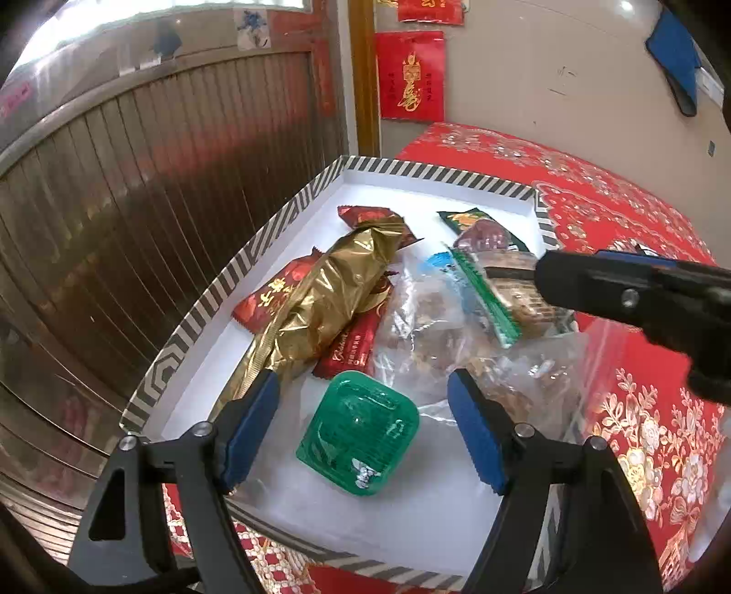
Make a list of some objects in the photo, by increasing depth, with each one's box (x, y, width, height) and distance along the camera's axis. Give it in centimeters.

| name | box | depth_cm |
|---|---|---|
| white box | [122, 157, 438, 432] | 10.1 |
| green snack package | [448, 249, 73, 99] | 10.2 |
| clear plastic snack bag | [466, 333, 121, 107] | 10.2 |
| green plastic container | [296, 371, 123, 125] | 10.9 |
| clear plastic snack bag | [371, 263, 113, 144] | 12.9 |
| gold foil package | [210, 215, 196, 204] | 14.9 |
| red snack packet | [312, 275, 81, 104] | 15.9 |
| red snack packet | [232, 248, 90, 86] | 17.2 |
| red snack packet | [338, 206, 81, 43] | 22.8 |
| green snack package | [438, 208, 92, 45] | 23.6 |

